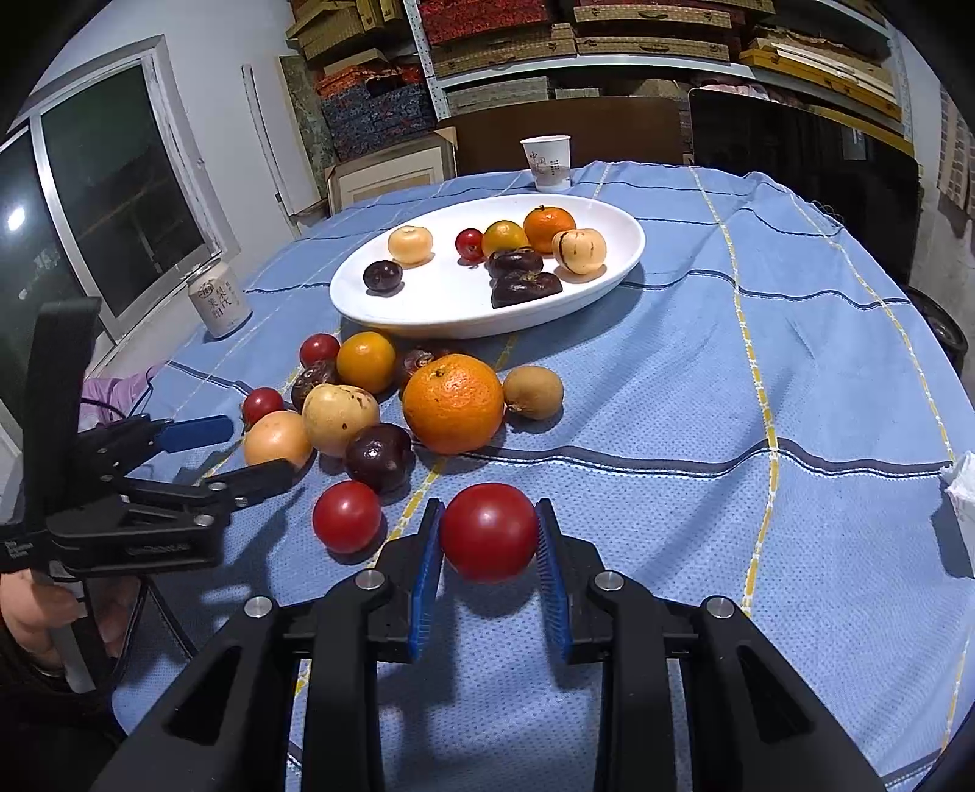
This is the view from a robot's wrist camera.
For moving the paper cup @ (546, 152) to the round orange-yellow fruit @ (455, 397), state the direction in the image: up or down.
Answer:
down
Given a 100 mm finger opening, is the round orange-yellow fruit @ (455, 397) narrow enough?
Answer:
yep
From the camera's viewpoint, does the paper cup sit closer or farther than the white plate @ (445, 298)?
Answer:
farther
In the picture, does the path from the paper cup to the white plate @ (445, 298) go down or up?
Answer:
down
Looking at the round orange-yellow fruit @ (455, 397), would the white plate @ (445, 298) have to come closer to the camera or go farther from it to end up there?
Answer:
closer
